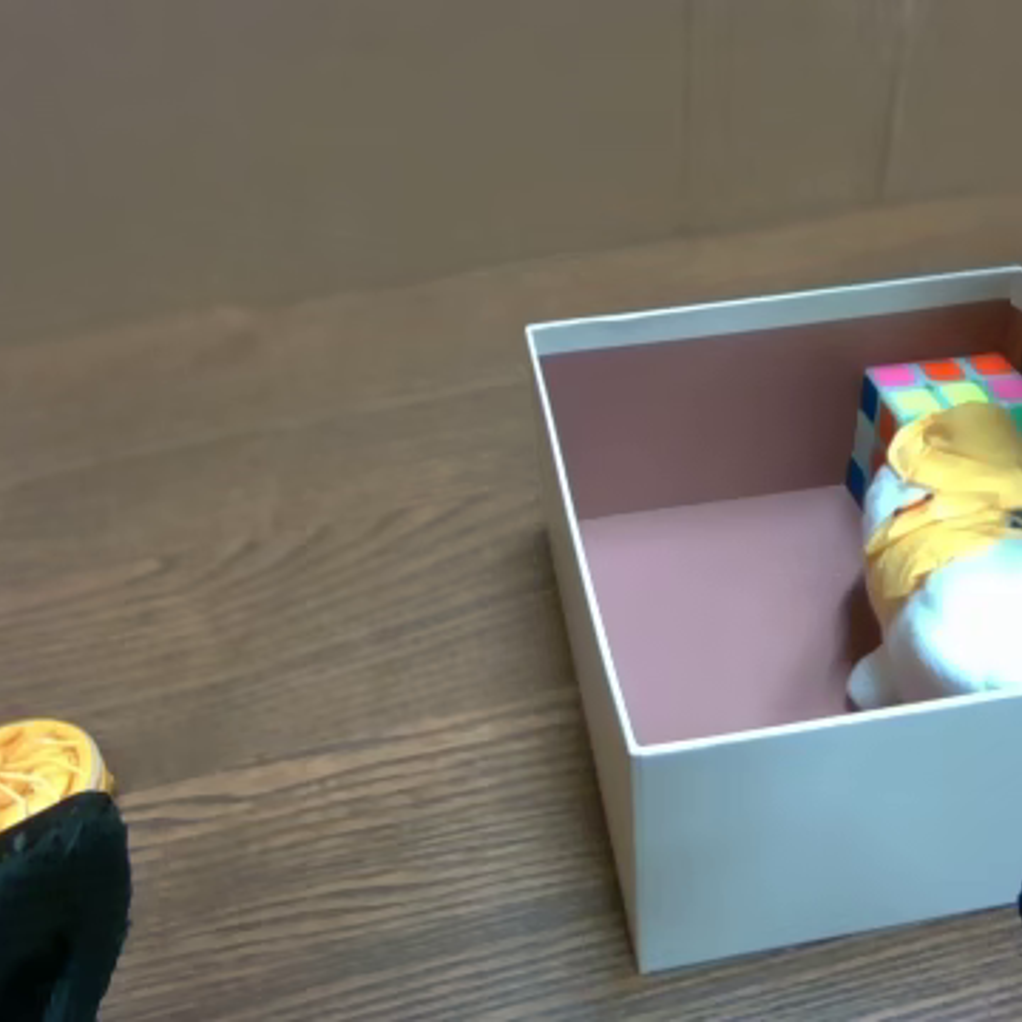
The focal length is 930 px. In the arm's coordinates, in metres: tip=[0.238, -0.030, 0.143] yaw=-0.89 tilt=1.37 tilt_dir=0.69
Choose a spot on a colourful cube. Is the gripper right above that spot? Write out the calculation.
Colourful cube: at (909, 387)
Where the gripper would land: below the picture
Error right in the picture ≈ 0.118 m
Error up in the picture ≈ 0.244 m
Picture right, in the arm's axes = (cos(yaw), sin(yaw)) = (cos(-0.89), sin(-0.89)) = (0.629, -0.777)
Picture up, in the arm's axes = (-sin(yaw), cos(yaw)) = (0.777, 0.629)
Move = error right × picture right + error up × picture up = 0.118 × (0.629, -0.777) + 0.244 × (0.777, 0.629) = (0.264, 0.062) m
Goal = tip + move = (0.238, -0.030) + (0.264, 0.062) = (0.502, 0.032) m
Length of the move = √(0.264² + 0.062²) = 0.271 m
Lined up (within 0.02 m)? 0.271 ≥ 0.02, so no
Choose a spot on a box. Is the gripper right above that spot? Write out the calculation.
Box: at (816, 821)
Where the gripper would land: below the picture
Error right in the picture ≈ 0.046 m
Error up in the picture ≈ 0.060 m
Picture right, in the arm's axes = (cos(yaw), sin(yaw)) = (cos(-0.89), sin(-0.89)) = (0.629, -0.777)
Picture up, in the arm's axes = (-sin(yaw), cos(yaw)) = (0.777, 0.629)
Move = error right × picture right + error up × picture up = 0.046 × (0.629, -0.777) + 0.060 × (0.777, 0.629) = (0.076, 0.002) m
Goal = tip + move = (0.238, -0.030) + (0.076, 0.002) = (0.314, -0.028) m
Length of the move = √(0.076² + 0.002²) = 0.076 m
Lined up (within 0.02 m)? 0.076 ≥ 0.02, so no
